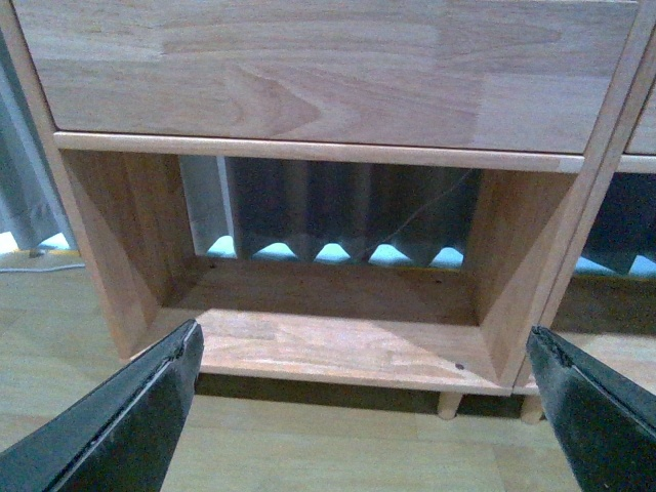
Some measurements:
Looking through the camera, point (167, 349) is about 8.6 centimeters away.
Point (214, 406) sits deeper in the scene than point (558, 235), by 26.9 centimeters.
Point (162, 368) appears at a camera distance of 8.1 centimeters.
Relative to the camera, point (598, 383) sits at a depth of 7.8 centimeters.
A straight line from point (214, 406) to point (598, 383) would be 71.1 centimeters long.
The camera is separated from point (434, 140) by 37.5 centimeters.
